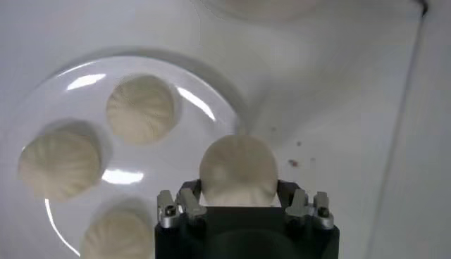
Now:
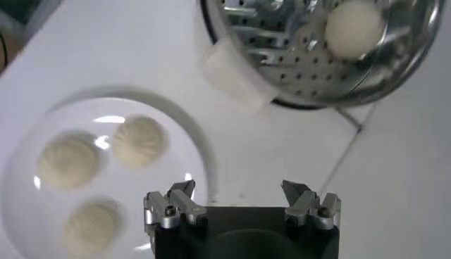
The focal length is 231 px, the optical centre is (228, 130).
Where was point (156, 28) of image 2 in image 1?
out of view
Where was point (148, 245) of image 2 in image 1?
hidden
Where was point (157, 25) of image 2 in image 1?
out of view
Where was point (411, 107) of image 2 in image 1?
out of view
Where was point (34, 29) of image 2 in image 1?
out of view
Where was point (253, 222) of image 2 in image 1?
on the gripper
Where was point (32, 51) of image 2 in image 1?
out of view
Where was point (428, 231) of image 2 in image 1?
out of view
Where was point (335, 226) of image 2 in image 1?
on the gripper
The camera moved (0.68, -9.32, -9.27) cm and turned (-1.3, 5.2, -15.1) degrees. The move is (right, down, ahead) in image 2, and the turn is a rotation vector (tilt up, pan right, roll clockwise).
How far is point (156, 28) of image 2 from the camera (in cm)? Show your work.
Same point in image 1: out of view, so can't triangulate
Depth by eye ≈ 40.5 cm
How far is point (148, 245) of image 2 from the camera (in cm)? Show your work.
Same point in image 1: hidden, so can't triangulate
Depth by eye ≈ 41.5 cm
